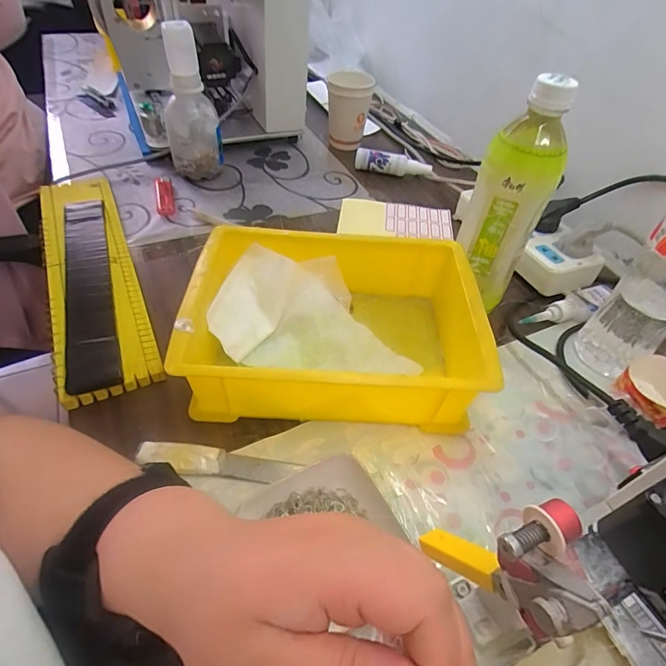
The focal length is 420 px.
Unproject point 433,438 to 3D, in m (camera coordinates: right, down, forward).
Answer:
(0.083, 0.087, 0.348)

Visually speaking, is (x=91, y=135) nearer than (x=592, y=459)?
No

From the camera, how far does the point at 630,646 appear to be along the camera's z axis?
21.0cm

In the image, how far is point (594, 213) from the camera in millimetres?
498

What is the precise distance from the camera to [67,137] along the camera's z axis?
25.43 inches

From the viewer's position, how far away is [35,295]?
0.612m

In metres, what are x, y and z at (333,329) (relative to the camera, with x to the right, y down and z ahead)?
(0.000, -0.003, 0.392)

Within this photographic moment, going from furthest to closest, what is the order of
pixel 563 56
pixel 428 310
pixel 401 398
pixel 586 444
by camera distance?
pixel 563 56 → pixel 428 310 → pixel 586 444 → pixel 401 398

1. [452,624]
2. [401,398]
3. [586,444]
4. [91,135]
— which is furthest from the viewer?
[91,135]

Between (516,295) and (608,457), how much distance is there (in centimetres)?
19.0

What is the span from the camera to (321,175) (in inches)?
24.48

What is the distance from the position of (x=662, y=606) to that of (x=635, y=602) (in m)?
0.060

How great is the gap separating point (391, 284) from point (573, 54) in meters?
0.362

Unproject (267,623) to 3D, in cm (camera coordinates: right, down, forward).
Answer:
(-2.1, 9.4, 13.7)

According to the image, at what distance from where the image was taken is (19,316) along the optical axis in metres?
0.622

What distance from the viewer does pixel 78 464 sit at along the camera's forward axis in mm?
250

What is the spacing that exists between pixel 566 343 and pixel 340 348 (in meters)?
0.245

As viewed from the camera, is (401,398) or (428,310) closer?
(401,398)

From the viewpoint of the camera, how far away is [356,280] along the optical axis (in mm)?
440

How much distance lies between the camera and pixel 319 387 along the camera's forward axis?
302 mm

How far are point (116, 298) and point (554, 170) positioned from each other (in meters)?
0.401

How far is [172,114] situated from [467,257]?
1.364 feet

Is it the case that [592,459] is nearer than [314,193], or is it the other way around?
[592,459]
